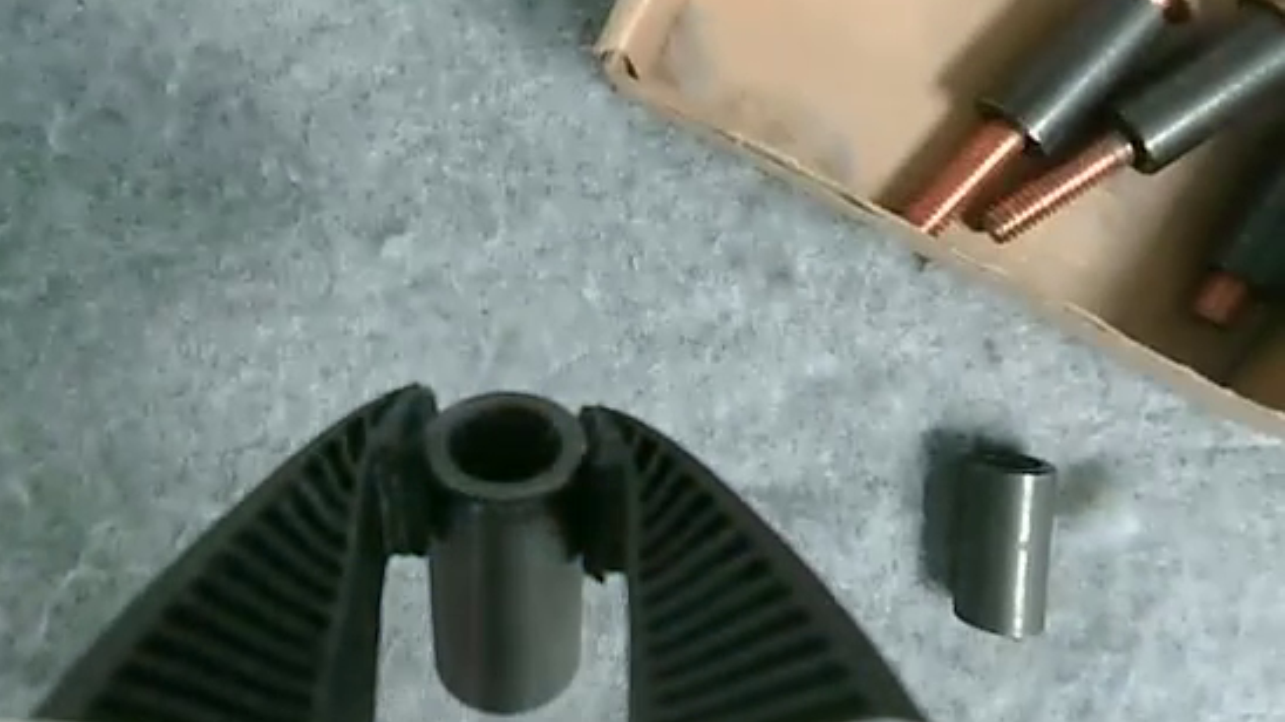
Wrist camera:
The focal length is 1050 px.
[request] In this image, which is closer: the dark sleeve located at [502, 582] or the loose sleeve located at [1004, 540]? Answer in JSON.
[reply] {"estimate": "dark sleeve"}
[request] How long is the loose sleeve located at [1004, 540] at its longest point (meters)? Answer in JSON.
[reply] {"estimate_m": 0.04}
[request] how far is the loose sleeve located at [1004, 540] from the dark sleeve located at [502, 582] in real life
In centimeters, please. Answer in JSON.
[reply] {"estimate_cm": 14}
